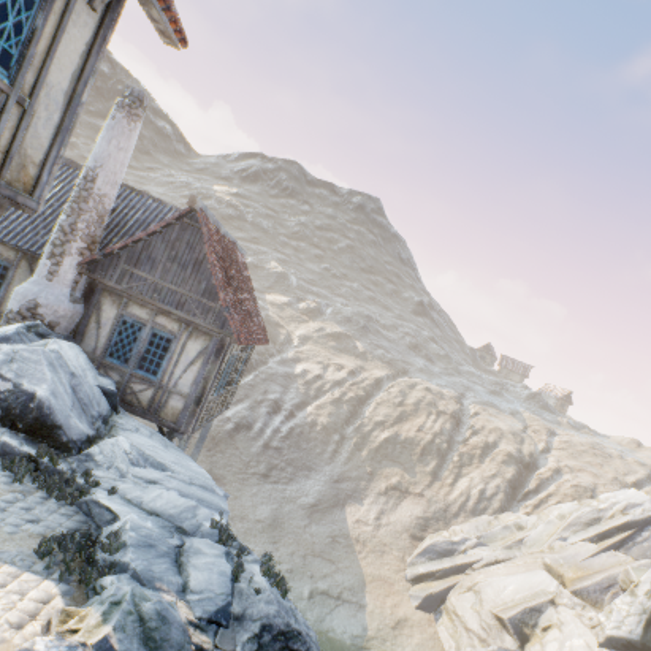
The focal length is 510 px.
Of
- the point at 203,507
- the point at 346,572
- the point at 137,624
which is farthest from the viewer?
the point at 346,572

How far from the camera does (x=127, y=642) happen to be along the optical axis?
15.4 feet

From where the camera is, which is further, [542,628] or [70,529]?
[542,628]

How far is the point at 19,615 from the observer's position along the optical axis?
17.2ft

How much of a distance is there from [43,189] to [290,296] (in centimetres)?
6519

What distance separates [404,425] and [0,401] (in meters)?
41.0

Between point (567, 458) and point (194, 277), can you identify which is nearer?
point (194, 277)

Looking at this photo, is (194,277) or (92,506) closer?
(92,506)

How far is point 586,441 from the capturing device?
2241 inches

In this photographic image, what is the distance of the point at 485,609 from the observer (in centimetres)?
2652

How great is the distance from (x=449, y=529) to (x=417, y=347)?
42.6 meters

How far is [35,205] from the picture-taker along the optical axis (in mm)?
6591

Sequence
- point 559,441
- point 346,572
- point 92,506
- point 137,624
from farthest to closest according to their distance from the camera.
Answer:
1. point 559,441
2. point 346,572
3. point 92,506
4. point 137,624

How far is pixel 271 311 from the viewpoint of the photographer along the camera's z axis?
206 ft

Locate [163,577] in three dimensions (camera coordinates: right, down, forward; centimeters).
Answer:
(-213, 336, 650)

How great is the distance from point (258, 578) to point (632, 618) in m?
23.4

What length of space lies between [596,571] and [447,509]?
12.7m

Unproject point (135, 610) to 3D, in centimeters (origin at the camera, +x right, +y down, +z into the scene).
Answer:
(-202, 305, 521)

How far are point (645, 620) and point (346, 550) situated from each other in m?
16.8

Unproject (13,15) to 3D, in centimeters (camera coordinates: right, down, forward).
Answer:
(-305, -301, 546)

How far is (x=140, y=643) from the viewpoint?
4.86m

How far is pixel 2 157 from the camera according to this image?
5927mm

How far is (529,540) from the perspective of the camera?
32.4 meters
